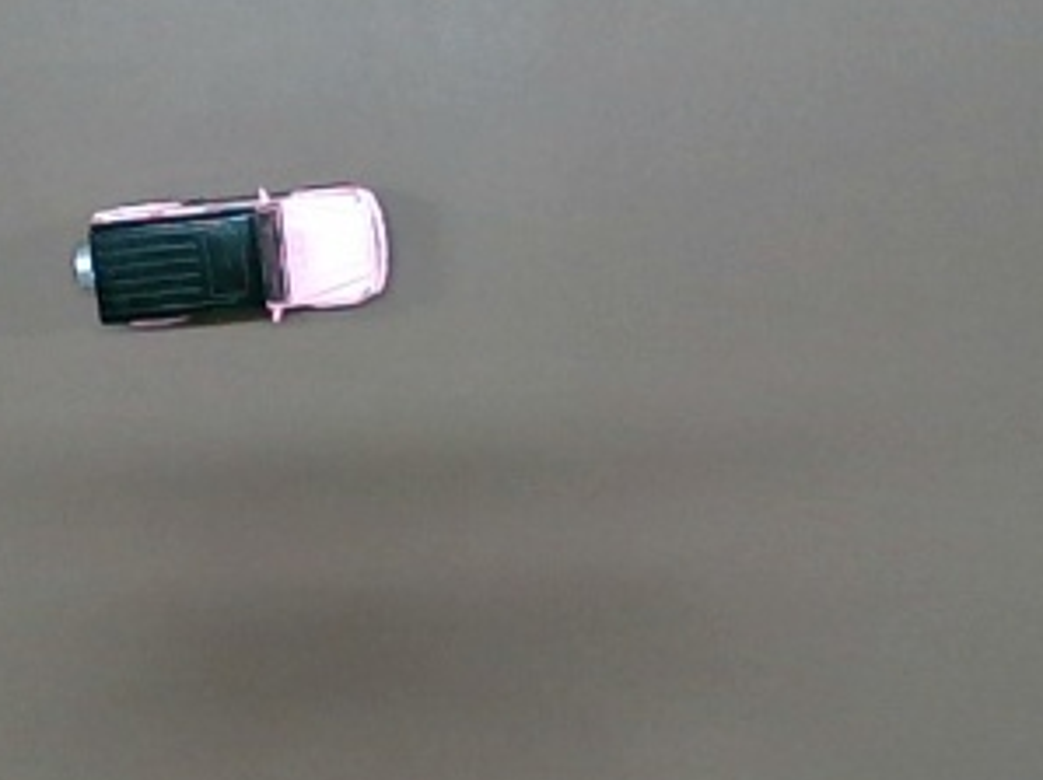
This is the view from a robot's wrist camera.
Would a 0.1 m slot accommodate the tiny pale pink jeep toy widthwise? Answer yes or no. yes
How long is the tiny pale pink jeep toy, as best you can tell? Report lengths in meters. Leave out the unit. 0.13
